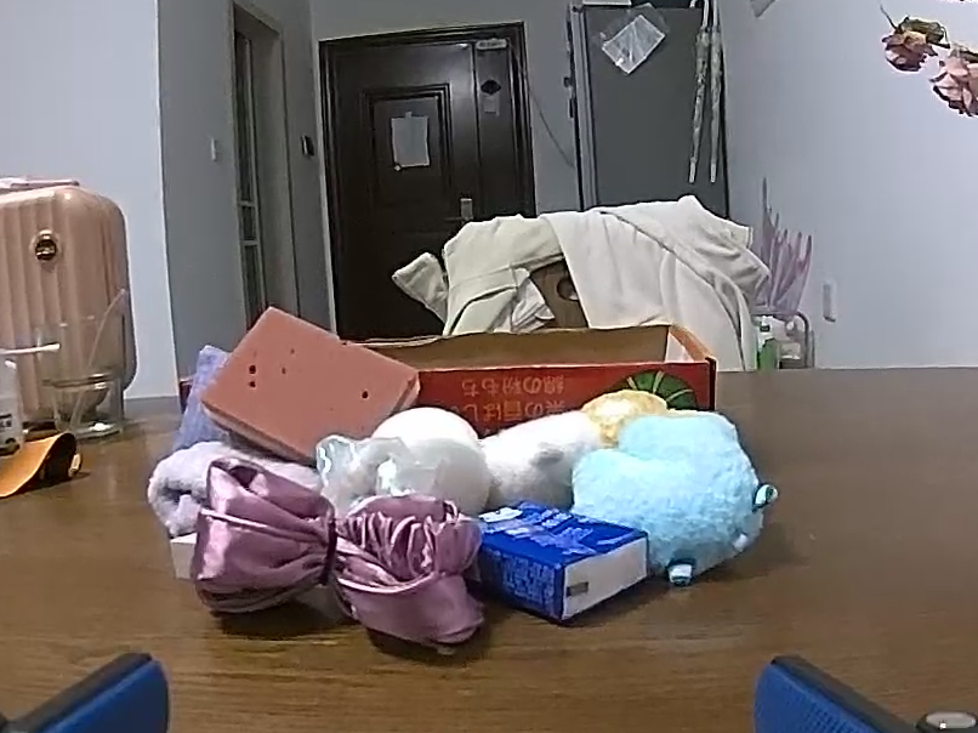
Operator: Reading the picture downward from its upper edge, which comes last, the pink sponge block at pixel (306, 401) or the satin purple scrunchie at pixel (336, 552)?
Robot: the satin purple scrunchie
Operator: From the viewpoint of someone looking back toward the camera, is the satin purple scrunchie at pixel (336, 552) left of the light-blue plush at pixel (664, 486)?
Robot: no
Operator: If you spun the picture half a turn, which of the satin purple scrunchie at pixel (336, 552) or the pink sponge block at pixel (306, 401) would sit lower in the frame?
Robot: the pink sponge block
